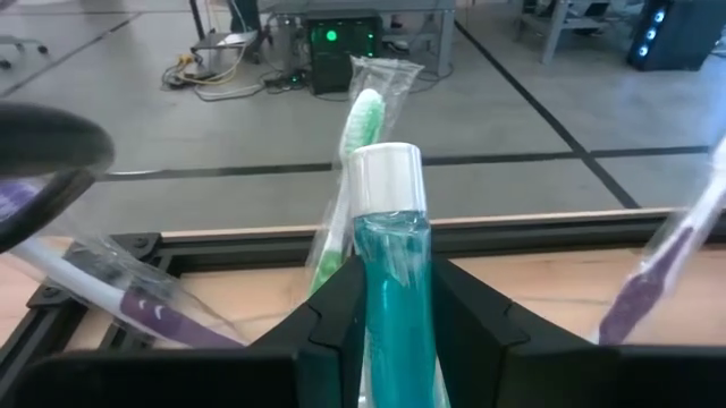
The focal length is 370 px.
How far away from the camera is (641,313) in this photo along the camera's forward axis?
0.144 meters

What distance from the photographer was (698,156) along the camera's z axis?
200.1 cm

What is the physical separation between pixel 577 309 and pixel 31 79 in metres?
4.296

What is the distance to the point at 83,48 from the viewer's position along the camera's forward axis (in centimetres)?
364.9

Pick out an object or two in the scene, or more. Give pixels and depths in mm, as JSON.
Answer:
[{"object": "teal toothpaste tube", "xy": [390, 272], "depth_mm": 96}]

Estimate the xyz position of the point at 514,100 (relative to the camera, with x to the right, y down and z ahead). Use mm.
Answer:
(1065, -766, 2612)

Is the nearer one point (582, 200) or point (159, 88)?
point (582, 200)

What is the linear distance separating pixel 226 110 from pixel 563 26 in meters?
2.921

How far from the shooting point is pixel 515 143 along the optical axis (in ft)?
7.074

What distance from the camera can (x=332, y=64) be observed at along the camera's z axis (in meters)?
2.683

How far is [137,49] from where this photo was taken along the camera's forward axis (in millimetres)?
3666

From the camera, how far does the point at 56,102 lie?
276.4 centimetres

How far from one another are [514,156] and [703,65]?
93.60 inches

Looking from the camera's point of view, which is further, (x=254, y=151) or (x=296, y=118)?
(x=296, y=118)

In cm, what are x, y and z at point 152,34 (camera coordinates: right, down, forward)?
(-233.0, -189.5, 398.2)

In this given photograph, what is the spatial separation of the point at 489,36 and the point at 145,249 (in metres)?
4.206

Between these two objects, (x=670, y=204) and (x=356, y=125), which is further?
(x=670, y=204)

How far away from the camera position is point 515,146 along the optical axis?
83.98 inches
